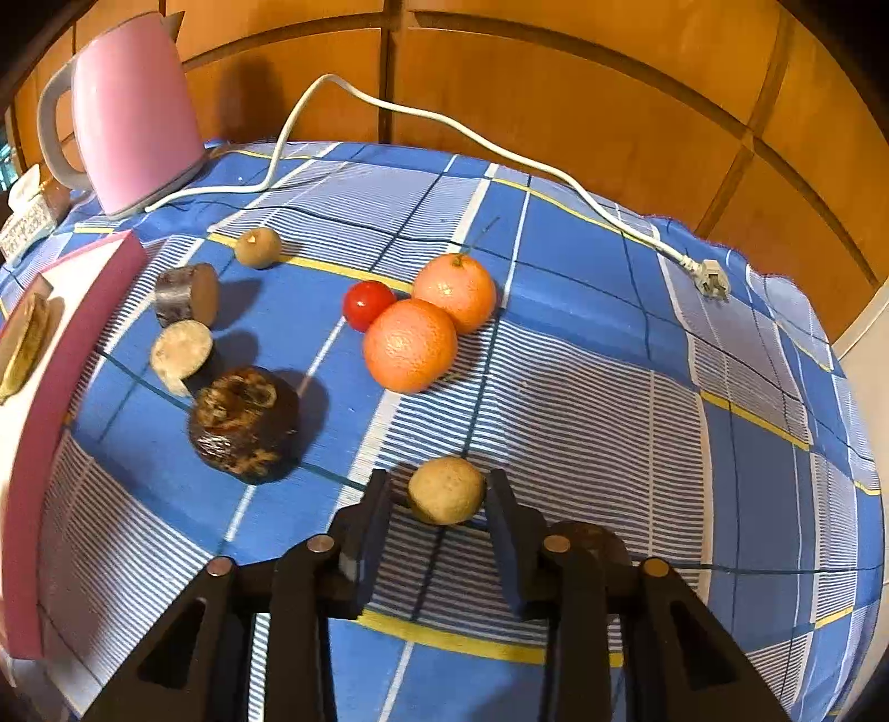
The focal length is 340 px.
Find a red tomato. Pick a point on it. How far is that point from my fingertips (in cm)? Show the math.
Where the fingertips would meet: at (440, 482), depth ≈ 12.9 cm
Red tomato: at (365, 304), depth ≈ 15.0 cm
Forward = object depth − fingertip depth = 15.0 − 12.9 = 2.1 cm
Right of the fingertips ≈ -3.4 cm
Down from the fingertips ≈ -7.4 cm
Total distance = √(forward² + right² + down²) = √(2.1² + (-3.4)² + (-7.4)²) = 8.4 cm
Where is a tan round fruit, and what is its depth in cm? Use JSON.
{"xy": [257, 247], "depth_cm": 16.5}
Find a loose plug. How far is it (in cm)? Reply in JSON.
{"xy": [712, 278], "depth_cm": 21.4}
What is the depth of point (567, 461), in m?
0.139
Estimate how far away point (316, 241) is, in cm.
19.6
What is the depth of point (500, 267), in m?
0.196
